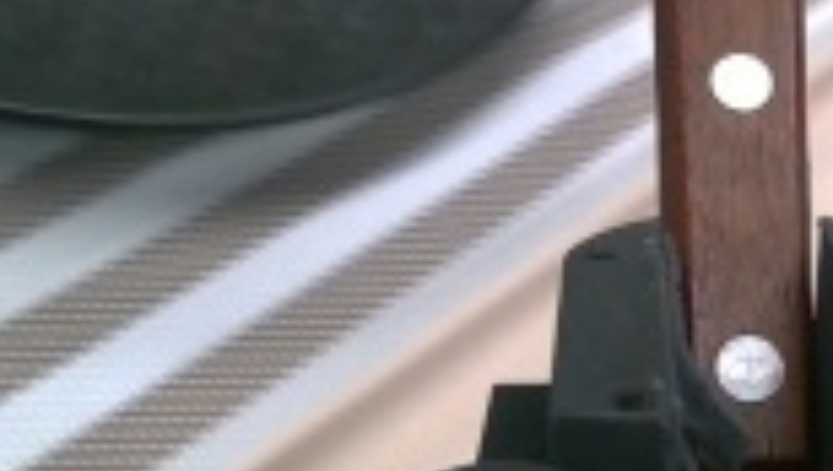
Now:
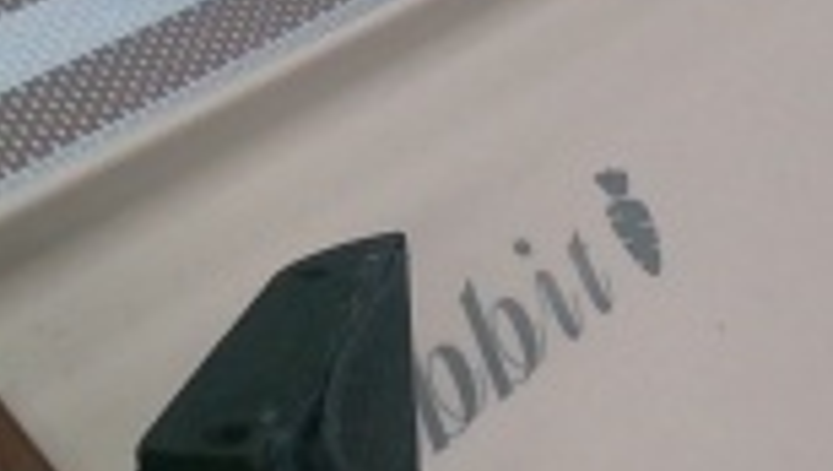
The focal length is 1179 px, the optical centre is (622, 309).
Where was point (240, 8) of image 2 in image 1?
[245, 358]
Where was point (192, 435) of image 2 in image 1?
on the gripper
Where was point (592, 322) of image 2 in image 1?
out of view
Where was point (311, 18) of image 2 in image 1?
[312, 362]
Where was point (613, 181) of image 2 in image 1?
out of view
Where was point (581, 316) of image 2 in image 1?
out of view
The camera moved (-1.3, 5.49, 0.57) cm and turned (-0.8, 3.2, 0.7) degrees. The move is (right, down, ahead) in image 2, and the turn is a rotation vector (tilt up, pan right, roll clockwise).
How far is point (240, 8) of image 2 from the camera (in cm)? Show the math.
Match in image 1: (245, 358)
Lens distortion: small
With the camera's turn undone = (245, 358) rotated by (0.8, -3.2, -0.7) degrees = (172, 347)
Disparity in y = 347 - 8 = 339 px
Pixels from centre = 347 - 309 = 38 px
Depth = (focal length × move down - pixels from centre × move ahead) / disparity = (1179 × 5.49 - 38 × 0.57) / 339 = (6472.71 - 21.66) / 339 = 6451.05 / 339 = 19.0 cm
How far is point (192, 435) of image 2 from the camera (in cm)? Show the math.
Match in image 1: it moves with the camera, so can't triangulate
Depth by eye ≈ 7.1 cm
